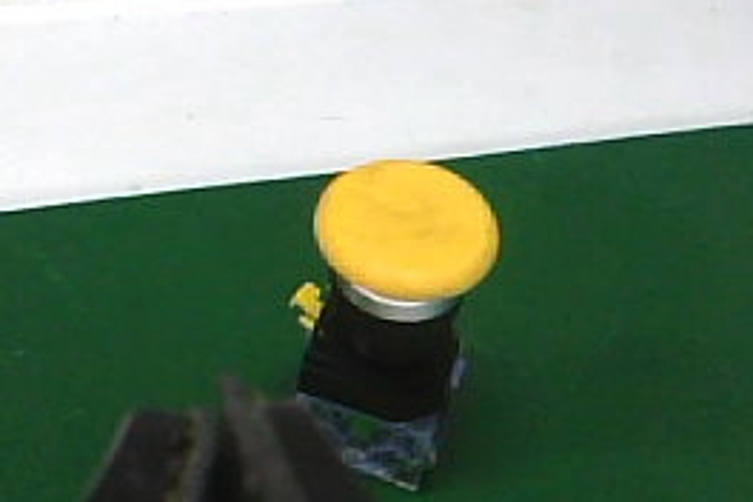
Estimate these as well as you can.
**Does the yellow button near <406, 226> have a width larger than 90 mm? (yes/no)**
no

**What distance separates the yellow button near <406, 226> from the camera, in mm?**
282

